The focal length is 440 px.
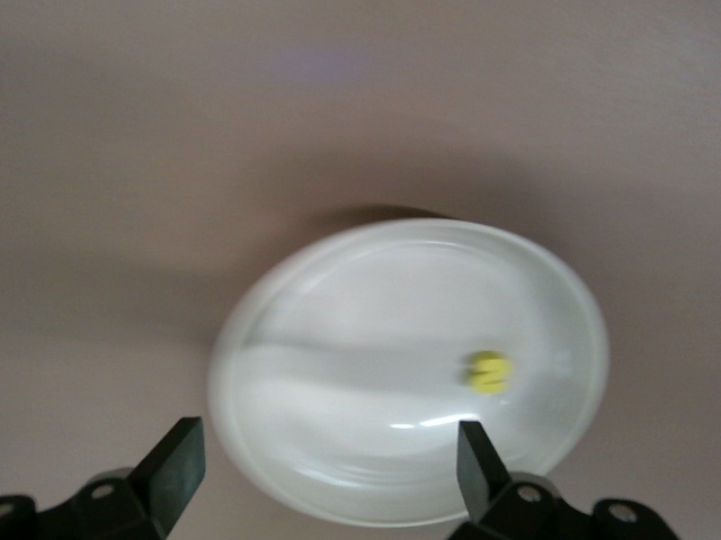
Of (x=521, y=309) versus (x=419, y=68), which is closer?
(x=419, y=68)

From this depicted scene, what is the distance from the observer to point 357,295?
0.220 metres

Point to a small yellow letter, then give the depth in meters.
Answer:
[489,371], 0.239 meters

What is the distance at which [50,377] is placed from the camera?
0.236 meters

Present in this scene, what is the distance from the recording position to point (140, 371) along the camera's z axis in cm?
23.8

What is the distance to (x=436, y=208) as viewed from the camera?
0.208 metres

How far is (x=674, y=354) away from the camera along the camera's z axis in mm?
254

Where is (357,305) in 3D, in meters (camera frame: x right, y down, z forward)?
(-0.003, 0.017, 0.222)

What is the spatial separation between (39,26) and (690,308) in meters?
0.337

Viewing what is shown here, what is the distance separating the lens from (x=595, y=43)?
18.2 centimetres

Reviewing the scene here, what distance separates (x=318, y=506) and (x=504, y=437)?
11.9cm

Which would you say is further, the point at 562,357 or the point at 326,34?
the point at 562,357

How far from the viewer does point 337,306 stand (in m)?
0.222

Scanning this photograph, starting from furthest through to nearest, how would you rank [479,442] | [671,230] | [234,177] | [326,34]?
[671,230], [234,177], [326,34], [479,442]

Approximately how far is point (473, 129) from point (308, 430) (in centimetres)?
18.6

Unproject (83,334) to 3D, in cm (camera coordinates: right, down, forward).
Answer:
(-14.6, 3.3, 22.6)

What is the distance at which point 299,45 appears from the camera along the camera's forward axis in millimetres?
176

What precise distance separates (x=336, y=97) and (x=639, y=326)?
206mm
